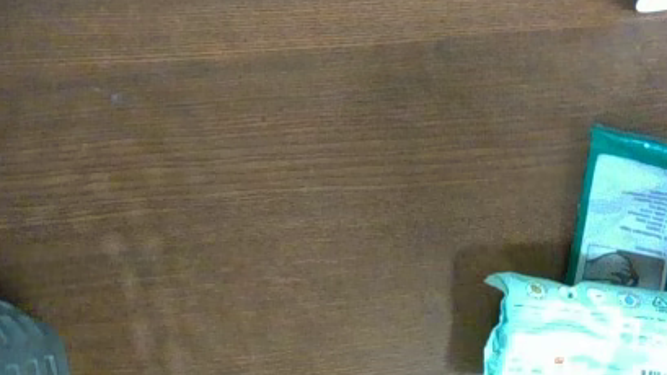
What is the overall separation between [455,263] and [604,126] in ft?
0.48

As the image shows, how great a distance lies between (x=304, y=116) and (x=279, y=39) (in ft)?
0.19

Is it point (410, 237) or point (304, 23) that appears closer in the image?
point (410, 237)

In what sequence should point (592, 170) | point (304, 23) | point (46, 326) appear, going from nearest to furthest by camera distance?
point (46, 326) → point (592, 170) → point (304, 23)

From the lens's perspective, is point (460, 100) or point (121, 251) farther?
point (460, 100)

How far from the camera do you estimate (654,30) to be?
15.80 inches

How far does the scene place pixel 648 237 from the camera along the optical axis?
35.6 centimetres

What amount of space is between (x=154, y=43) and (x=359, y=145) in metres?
0.16

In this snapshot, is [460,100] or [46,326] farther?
[460,100]

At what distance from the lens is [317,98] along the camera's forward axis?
1.250 ft

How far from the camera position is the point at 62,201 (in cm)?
36.0

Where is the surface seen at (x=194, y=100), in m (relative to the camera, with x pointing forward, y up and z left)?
(0.377, 0.061, 0.098)

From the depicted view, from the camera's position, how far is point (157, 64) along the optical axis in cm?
38.0

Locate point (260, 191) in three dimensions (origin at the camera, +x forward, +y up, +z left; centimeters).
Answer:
(36.7, -0.3, 5.1)

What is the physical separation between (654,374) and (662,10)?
26.3cm

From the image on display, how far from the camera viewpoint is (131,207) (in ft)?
1.19

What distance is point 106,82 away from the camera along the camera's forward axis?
0.38 meters

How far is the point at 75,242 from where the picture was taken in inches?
13.98

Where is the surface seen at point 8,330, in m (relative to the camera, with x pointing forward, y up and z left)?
(0.270, -0.075, 0.172)

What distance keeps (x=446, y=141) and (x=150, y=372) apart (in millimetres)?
257

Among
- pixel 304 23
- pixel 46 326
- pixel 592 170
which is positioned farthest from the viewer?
pixel 304 23

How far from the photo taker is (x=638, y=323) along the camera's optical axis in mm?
324

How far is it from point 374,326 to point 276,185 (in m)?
0.12
